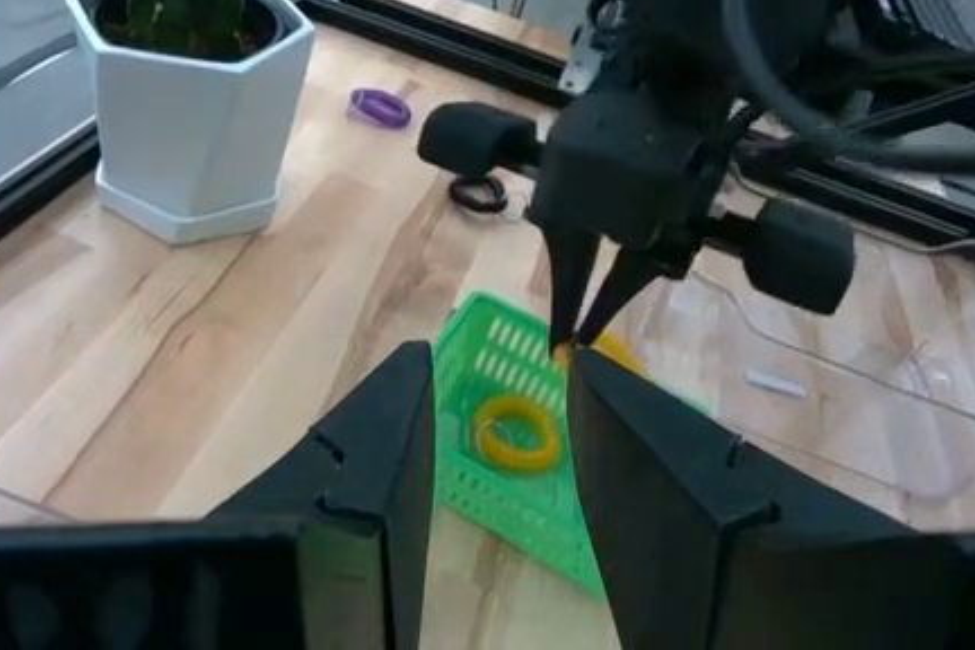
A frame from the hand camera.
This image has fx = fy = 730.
**Question:** Given the gripper's current pointing direction, how far ahead of the fingertips is the small green basket at (490, 359) (m)? Digits only.
**Answer:** 0.312

